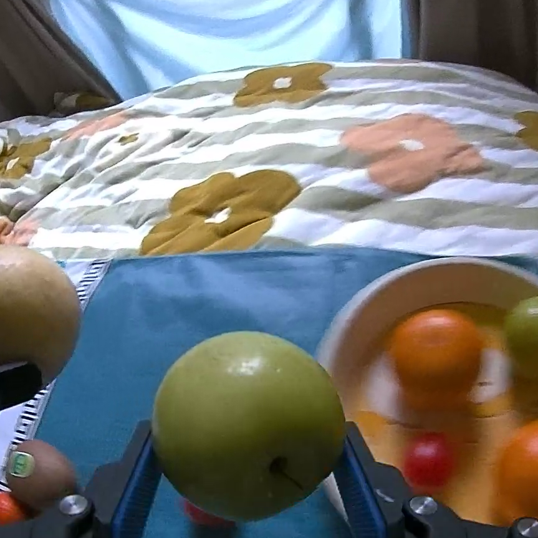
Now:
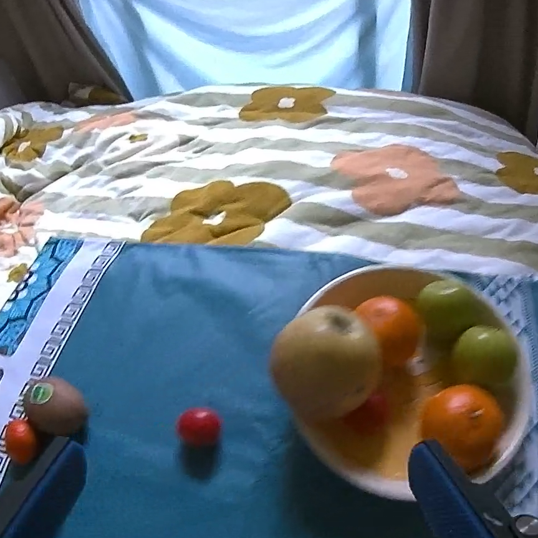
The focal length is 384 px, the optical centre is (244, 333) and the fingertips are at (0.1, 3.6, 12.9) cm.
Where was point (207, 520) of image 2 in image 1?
out of view
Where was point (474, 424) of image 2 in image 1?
out of view
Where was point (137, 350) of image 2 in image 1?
[130, 397]
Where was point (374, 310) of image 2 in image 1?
[428, 329]
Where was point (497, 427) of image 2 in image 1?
out of view
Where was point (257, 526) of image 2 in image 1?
out of view
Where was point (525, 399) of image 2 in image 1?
out of view
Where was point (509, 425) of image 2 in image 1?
out of view
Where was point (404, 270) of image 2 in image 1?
[459, 263]
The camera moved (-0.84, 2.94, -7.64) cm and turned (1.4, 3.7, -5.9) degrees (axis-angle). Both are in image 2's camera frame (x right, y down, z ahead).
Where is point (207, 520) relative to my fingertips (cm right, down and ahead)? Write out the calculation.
In image 1: out of view, so can't triangulate
Depth ≈ 25.0 cm
Right of the camera ≈ -2.6 cm
Down from the camera ≈ 13.3 cm
From the fingertips = (right, down, depth) - fingertips = (-2.6, 13.3, 25.0) - (0.1, 3.6, 12.9) = (-2.7, 9.7, 12.1) cm
Between the fingers? no
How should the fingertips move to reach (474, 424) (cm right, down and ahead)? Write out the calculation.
In image 1: out of view, so can't triangulate
Depth ≈ 20.7 cm
Right of the camera ≈ 14.6 cm
Down from the camera ≈ 5.7 cm
From the fingertips = (right, down, depth) - fingertips = (14.6, 5.7, 20.7) - (0.1, 3.6, 12.9) = (14.5, 2.1, 7.8) cm
Between the fingers? no
